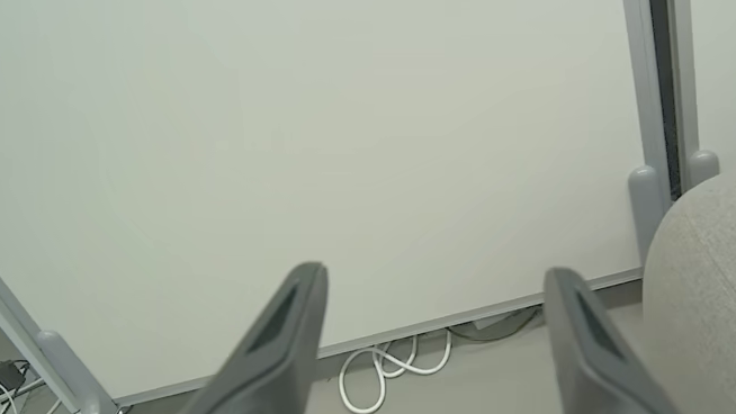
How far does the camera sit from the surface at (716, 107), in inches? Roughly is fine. 26in
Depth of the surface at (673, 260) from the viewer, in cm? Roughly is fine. 42cm
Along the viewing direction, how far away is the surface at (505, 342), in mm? 860mm
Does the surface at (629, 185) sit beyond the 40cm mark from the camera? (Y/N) Y
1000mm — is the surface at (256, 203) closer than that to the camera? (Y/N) Y
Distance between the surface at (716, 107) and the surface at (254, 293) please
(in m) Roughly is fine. 0.70m
